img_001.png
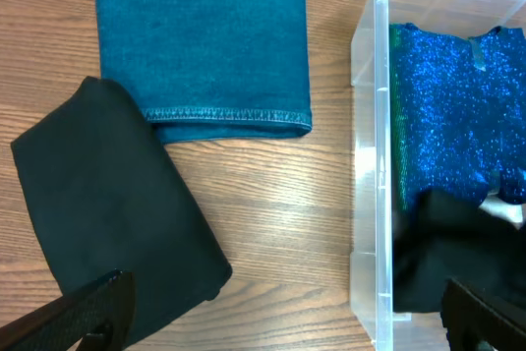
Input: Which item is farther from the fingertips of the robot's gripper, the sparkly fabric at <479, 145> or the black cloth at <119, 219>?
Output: sparkly fabric
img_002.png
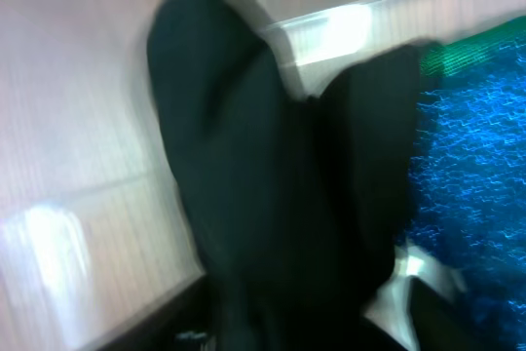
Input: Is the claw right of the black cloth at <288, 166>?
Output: Yes
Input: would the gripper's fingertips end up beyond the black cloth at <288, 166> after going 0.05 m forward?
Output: No
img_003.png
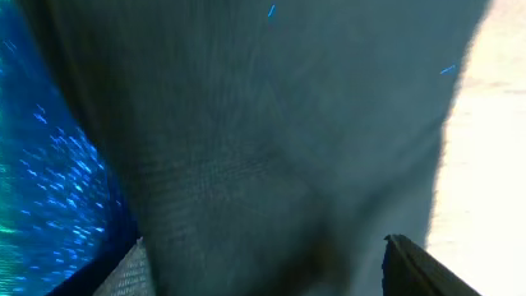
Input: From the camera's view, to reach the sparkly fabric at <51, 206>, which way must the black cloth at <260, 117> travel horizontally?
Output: left
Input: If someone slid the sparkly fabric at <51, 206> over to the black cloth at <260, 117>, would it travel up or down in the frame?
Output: up
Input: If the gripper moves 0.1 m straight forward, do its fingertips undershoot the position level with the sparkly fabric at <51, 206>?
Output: No
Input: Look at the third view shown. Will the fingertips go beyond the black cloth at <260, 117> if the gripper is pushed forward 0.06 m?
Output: No
